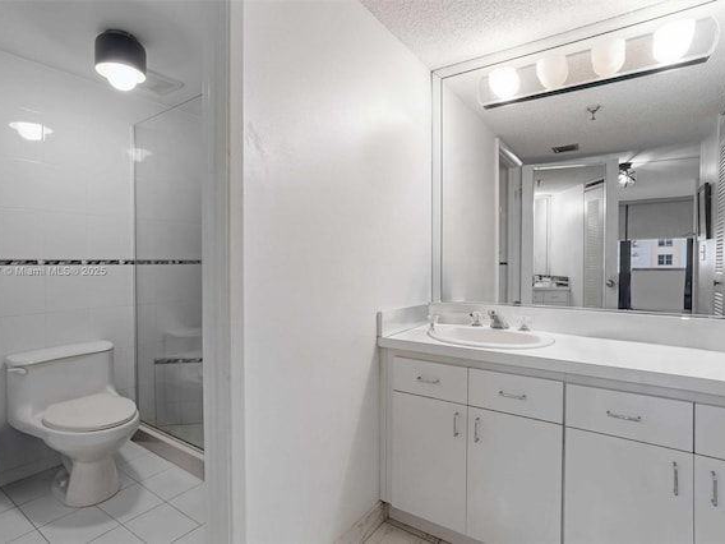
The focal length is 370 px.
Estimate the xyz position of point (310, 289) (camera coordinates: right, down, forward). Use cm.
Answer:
(-18, 6, 129)

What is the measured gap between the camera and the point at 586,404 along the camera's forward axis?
4.16 ft

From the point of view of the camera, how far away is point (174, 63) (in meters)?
2.02

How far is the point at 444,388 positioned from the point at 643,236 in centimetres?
109

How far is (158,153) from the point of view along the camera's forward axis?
239 cm

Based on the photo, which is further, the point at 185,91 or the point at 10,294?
the point at 185,91

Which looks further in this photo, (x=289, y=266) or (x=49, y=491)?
(x=49, y=491)

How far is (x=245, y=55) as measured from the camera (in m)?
1.05

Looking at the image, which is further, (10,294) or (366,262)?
(10,294)

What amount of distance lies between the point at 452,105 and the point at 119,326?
8.01 ft

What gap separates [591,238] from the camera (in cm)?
177

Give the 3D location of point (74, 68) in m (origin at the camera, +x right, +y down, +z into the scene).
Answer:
(-1.62, -1.14, 2.06)

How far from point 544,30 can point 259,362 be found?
6.14 feet

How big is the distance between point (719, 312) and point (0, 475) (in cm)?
338

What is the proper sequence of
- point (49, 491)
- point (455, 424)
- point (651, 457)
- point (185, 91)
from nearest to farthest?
point (651, 457), point (455, 424), point (49, 491), point (185, 91)

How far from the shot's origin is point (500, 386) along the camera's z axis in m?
1.41

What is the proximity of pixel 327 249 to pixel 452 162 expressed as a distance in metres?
1.16

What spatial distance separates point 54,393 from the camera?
1954 mm

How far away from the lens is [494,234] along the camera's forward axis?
6.81 feet

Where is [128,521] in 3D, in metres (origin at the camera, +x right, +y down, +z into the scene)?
(-1.06, 1.13, 1.66)

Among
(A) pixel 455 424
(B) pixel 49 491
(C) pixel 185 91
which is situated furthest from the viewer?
(C) pixel 185 91

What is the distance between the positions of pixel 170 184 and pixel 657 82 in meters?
2.65

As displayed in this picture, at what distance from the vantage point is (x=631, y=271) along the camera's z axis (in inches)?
66.4
